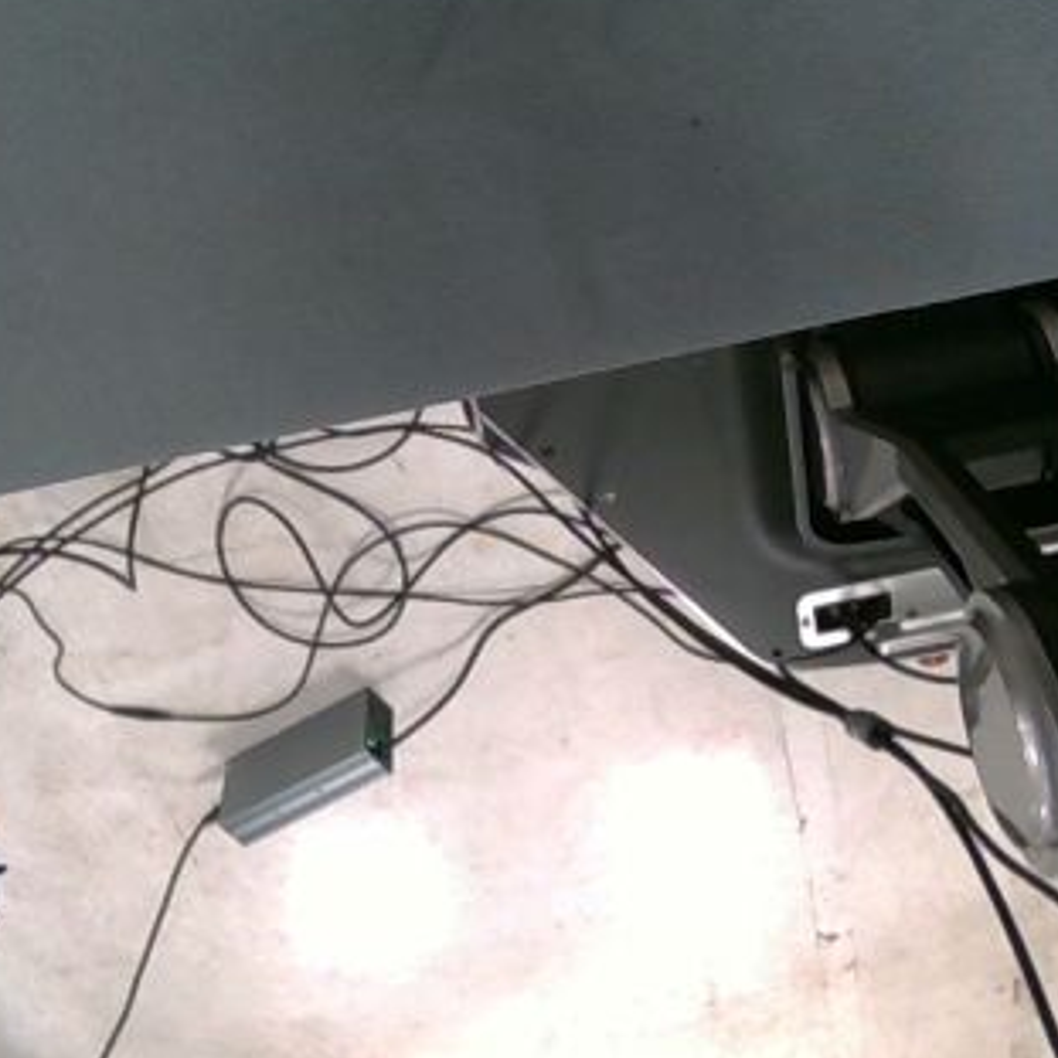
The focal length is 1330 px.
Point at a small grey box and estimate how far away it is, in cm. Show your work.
Location: (304, 763)
Endpoints: (217, 811), (393, 723)
Size in the image = √((393 − 217)² + (811 − 723)²) = 197 px
True size ≈ 20.5 cm
Distance from the camera = focal length × true size / size in the image = 1330 × 20.5 / 197 = 138.4 cm
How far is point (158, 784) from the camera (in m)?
1.394
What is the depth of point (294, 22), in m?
0.193
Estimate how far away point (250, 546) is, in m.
1.220
